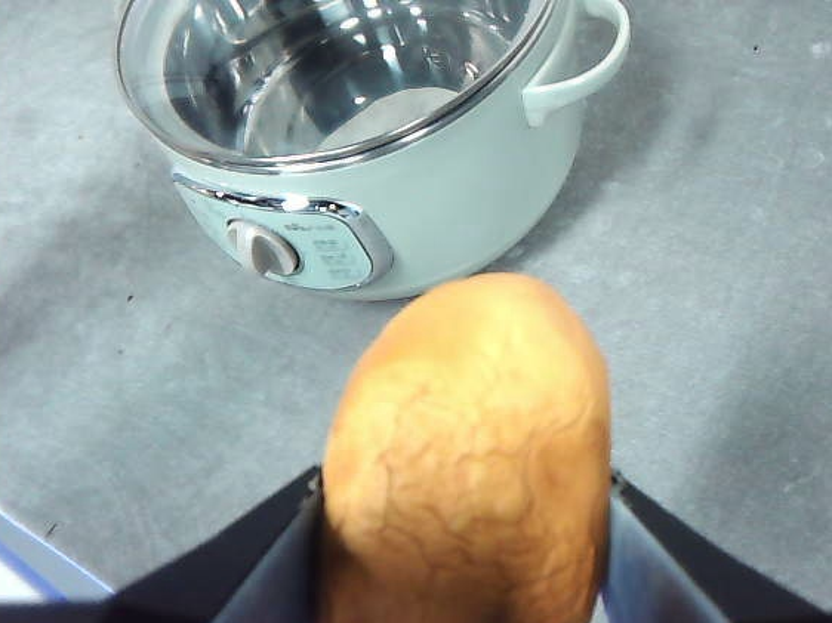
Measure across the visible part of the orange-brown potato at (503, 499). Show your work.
Physical size ≈ 4.7 cm
Edge pixels: (322, 481), (607, 510)
Size in pixels = √((607 − 322)² + (510 − 481)²) = 286 px
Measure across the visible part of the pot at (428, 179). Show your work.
Physical size ≈ 22.1 cm
Edge pixels: (165, 150), (576, 150)
Size in pixels = 576 − 165 = 411 px
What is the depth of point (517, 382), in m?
0.103
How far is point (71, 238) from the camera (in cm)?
49.7
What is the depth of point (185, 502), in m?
0.388
